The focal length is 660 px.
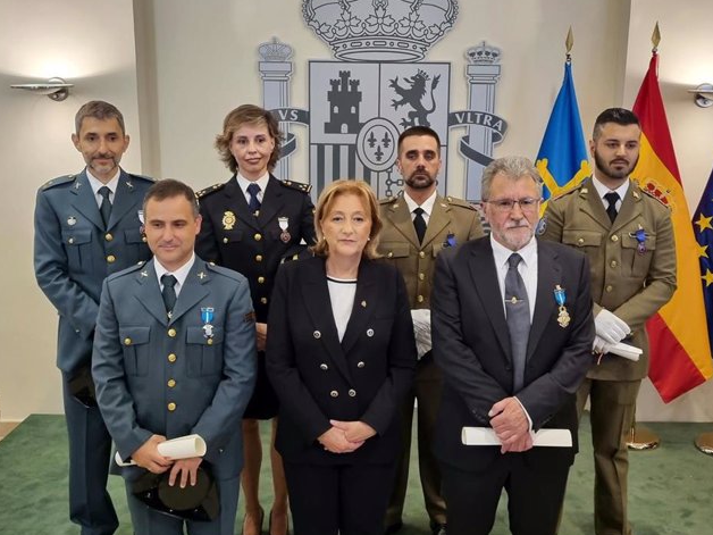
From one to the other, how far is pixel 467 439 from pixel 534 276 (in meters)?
0.55

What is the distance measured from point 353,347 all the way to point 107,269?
1083 millimetres

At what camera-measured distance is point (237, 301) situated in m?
2.13

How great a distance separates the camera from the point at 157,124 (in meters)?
4.30

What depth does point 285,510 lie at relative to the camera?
2771 mm

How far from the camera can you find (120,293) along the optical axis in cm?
207

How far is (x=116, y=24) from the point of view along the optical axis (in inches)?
156

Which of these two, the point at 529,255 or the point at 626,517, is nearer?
the point at 529,255

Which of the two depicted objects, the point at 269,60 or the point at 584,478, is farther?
the point at 269,60

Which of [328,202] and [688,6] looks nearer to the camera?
[328,202]

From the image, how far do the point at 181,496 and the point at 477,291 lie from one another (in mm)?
1124

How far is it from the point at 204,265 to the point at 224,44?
98.3 inches

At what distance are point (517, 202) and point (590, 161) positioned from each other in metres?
2.35

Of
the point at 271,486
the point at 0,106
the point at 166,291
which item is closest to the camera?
the point at 166,291

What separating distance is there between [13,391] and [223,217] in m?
2.59

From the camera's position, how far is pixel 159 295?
206 centimetres

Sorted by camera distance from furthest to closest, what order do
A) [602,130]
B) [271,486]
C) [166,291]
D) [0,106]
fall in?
1. [0,106]
2. [271,486]
3. [602,130]
4. [166,291]

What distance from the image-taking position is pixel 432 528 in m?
2.89

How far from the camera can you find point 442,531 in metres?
2.78

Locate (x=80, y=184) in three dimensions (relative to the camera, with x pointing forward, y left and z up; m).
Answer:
(2.58, 1.08, 0.32)

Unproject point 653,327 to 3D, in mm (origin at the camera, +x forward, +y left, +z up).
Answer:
(3850, -1746, -354)

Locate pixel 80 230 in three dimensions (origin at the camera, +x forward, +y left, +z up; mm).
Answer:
(2533, 1054, 143)

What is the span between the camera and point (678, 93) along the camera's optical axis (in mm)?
3935
